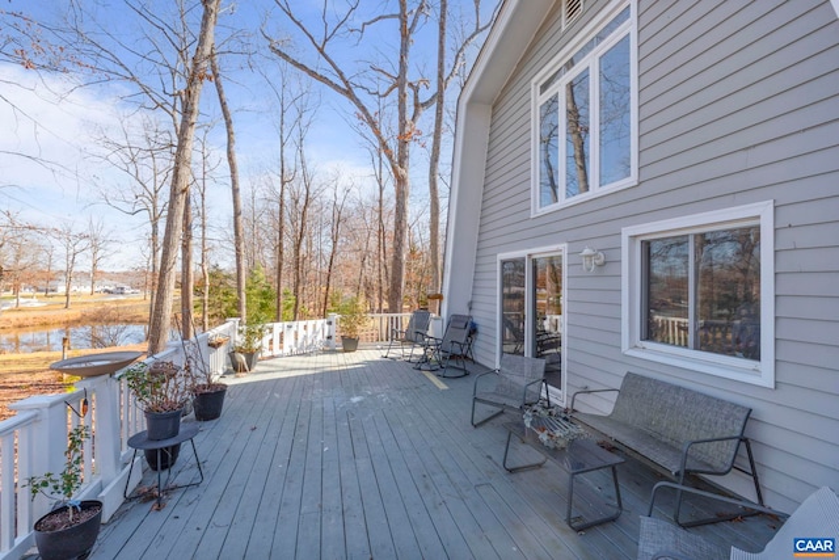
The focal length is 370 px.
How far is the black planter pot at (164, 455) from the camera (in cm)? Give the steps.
Edges: (144, 455), (180, 449)
Actual size ≈ 29.3 cm
Apparent size = √((180 - 144)² + (455 - 449)²) = 36 px
Depth = focal length × actual size / apparent size = 370 × 29.3 / 36 = 301.1 cm
